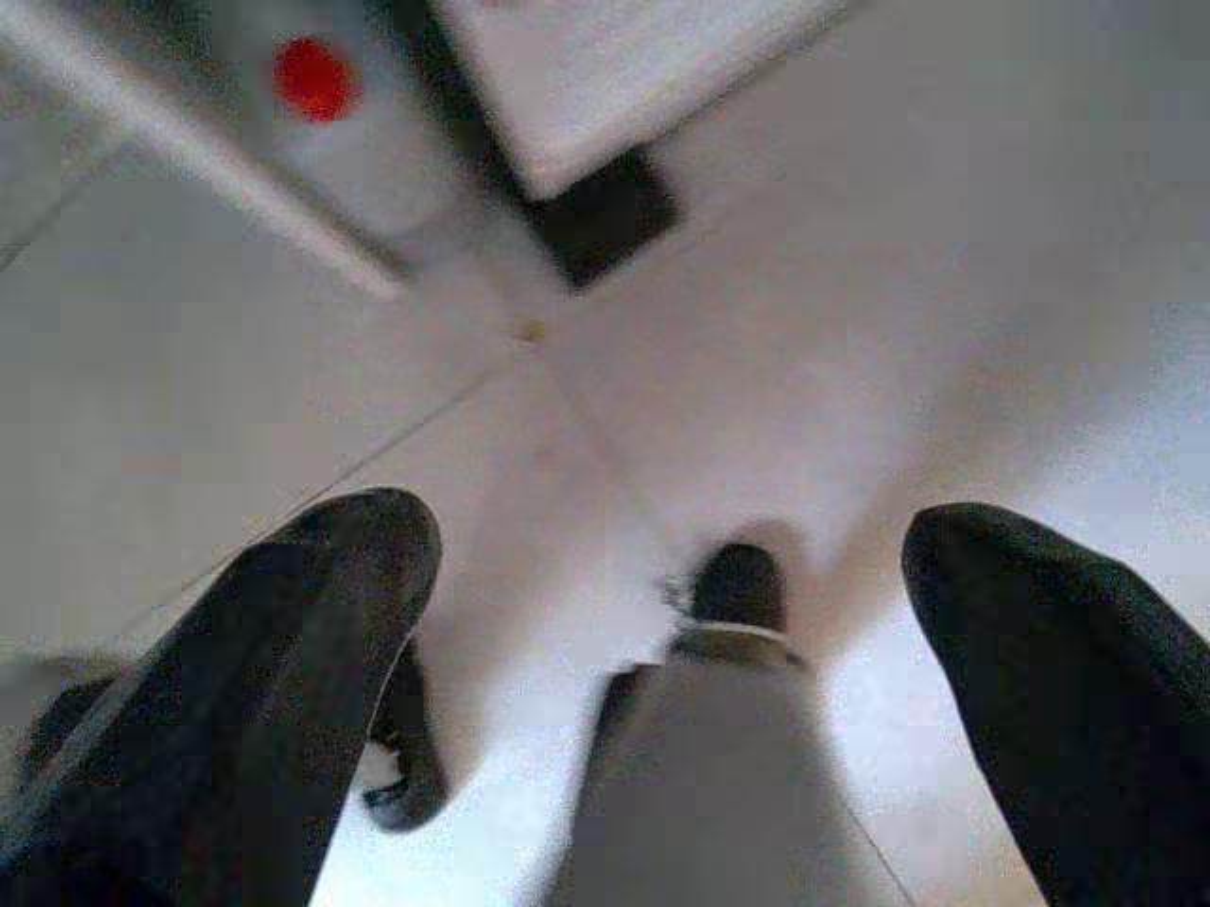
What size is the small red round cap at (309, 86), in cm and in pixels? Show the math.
True span ≈ 4.0 cm
Edges: (291, 112), (335, 53)
Span in pixels = √((335 − 291)² + (112 − 53)²) = 74 px
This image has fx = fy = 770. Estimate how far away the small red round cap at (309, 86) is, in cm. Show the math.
Depth = focal length × true span / span in pixels = 770 × 4.0 / 74 = 41.6 cm
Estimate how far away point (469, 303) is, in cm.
64.9
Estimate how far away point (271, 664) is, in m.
0.06
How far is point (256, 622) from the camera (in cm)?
6.5
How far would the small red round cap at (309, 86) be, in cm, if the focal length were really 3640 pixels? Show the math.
Depth = focal length × true span / span in pixels = 3640 × 4.0 / 74 = 196.8 cm
